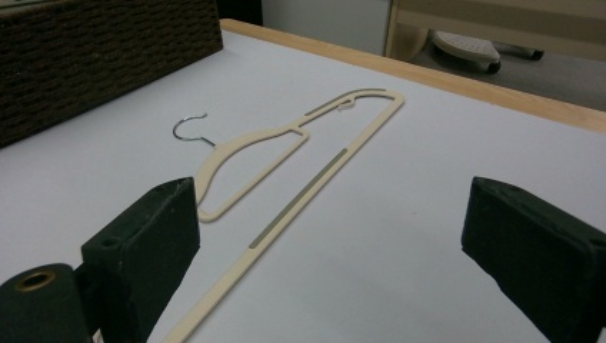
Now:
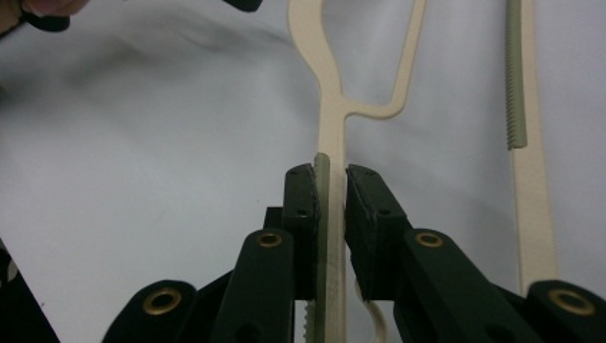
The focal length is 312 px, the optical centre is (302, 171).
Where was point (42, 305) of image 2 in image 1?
out of view
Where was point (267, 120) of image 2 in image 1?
hidden
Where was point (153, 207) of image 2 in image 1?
hidden
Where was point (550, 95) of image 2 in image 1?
[344, 212]
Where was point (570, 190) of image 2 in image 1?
[344, 264]
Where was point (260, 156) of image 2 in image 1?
hidden
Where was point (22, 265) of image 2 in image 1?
out of view
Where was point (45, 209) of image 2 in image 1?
out of view
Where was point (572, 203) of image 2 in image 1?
[344, 271]
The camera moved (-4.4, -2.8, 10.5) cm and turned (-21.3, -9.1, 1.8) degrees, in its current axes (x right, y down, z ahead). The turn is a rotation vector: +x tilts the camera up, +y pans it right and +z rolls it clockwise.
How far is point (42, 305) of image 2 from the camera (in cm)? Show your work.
Match in image 1: out of view, so can't triangulate
Depth by eye ≈ 15.5 cm
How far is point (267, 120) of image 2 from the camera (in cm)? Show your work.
Match in image 1: hidden, so can't triangulate
Depth by eye ≈ 17.8 cm
